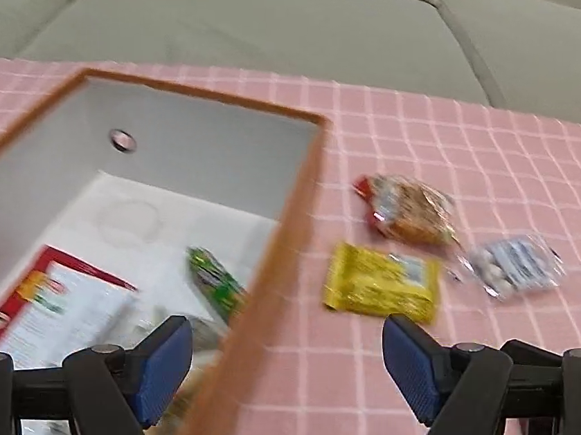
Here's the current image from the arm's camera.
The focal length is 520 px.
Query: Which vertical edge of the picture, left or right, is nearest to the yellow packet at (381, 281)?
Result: Right
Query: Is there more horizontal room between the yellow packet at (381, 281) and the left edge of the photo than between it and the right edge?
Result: Yes
